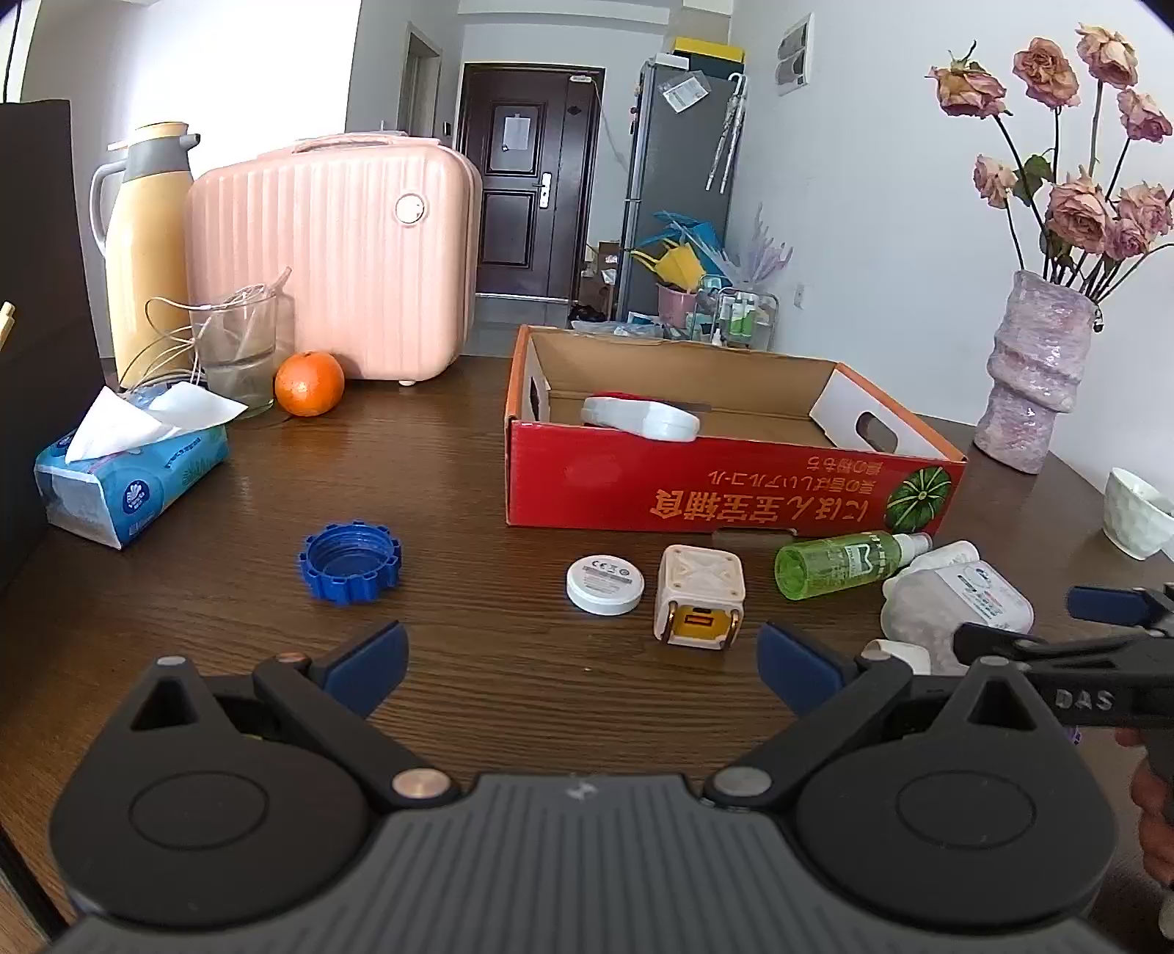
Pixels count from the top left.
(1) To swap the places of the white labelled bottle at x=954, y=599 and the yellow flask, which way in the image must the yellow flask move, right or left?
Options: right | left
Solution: right
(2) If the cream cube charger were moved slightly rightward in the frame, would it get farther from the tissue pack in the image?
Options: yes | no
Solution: yes
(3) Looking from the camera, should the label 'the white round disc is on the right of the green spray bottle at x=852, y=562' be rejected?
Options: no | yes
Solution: yes
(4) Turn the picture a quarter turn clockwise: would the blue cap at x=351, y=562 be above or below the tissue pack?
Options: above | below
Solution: below
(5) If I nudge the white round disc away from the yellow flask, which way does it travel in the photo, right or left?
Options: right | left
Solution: right
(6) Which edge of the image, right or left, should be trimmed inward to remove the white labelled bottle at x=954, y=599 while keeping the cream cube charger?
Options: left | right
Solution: right
